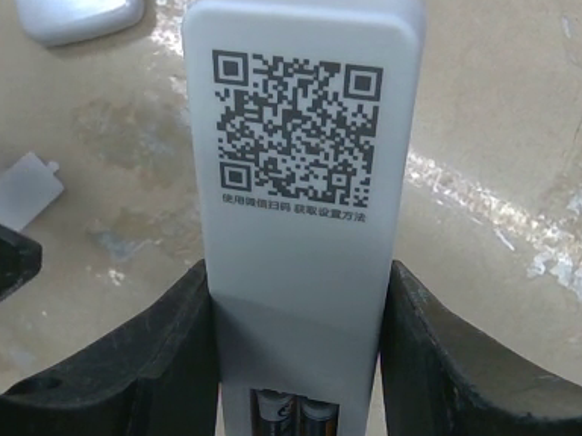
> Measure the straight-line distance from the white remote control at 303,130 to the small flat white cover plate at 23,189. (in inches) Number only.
8.8
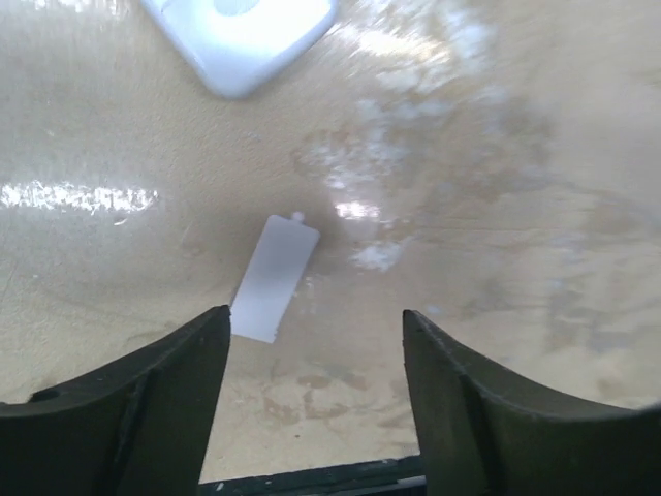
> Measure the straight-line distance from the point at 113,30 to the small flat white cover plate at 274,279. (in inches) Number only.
4.4
